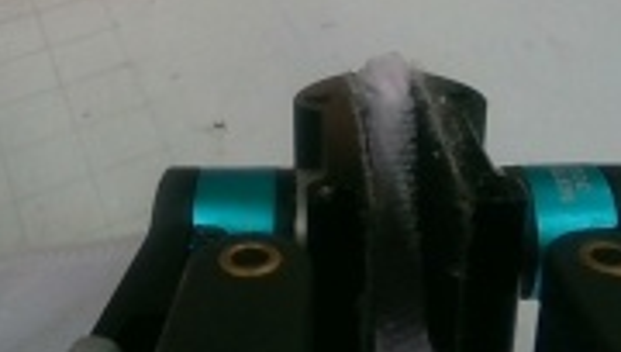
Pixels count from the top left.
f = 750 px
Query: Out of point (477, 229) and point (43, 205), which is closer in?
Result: point (477, 229)
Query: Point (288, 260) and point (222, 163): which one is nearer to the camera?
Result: point (288, 260)
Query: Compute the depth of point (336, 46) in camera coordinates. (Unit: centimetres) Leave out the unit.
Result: 25.8
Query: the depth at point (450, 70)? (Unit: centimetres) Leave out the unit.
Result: 25.1
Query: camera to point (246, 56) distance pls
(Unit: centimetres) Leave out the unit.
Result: 25.6
